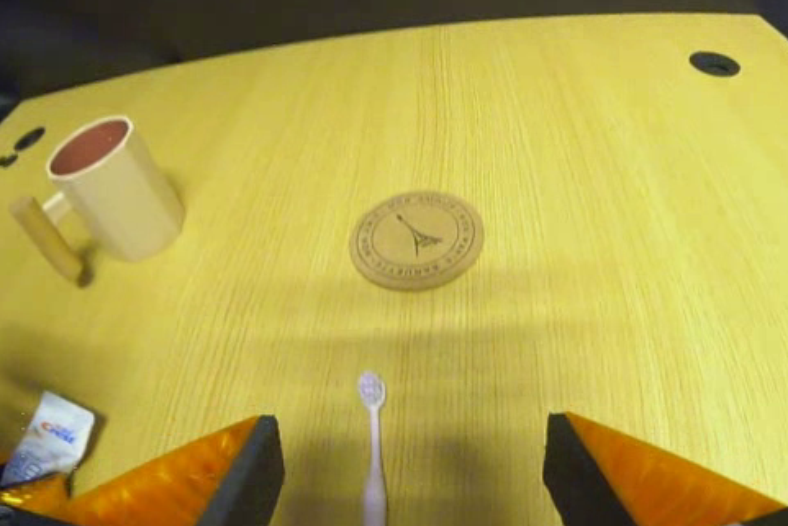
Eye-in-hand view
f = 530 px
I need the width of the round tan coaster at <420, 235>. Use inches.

Maybe 3.5in.

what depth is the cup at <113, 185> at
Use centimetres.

Somewhere near 33.4cm.

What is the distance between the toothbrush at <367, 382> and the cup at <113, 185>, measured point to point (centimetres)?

I get 22.8cm.

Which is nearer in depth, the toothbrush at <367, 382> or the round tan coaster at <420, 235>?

The toothbrush, by the look of it.

